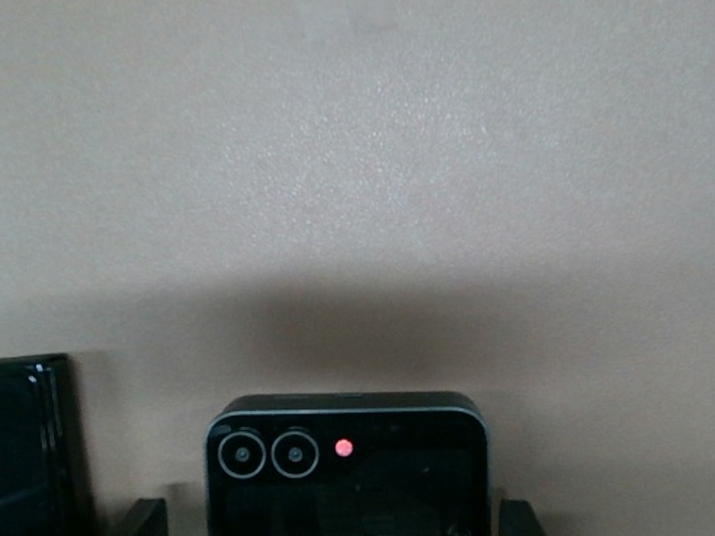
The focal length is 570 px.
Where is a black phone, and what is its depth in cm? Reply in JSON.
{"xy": [350, 500], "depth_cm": 13.7}
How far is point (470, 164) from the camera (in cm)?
14.7
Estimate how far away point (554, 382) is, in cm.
15.3
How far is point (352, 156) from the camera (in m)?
0.147
